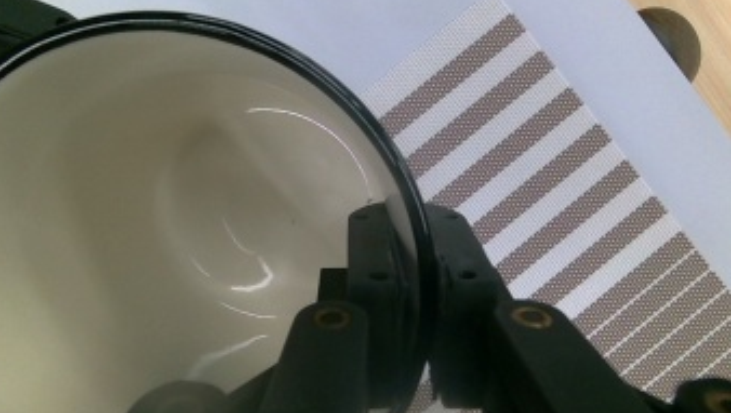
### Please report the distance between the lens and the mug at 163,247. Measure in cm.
approximately 14.2 cm

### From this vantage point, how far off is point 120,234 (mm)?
approximately 114 mm

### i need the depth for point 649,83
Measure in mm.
approximately 233 mm

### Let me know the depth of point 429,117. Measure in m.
approximately 0.228 m

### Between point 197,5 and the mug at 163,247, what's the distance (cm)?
approximately 13.7 cm

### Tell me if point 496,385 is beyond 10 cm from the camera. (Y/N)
N

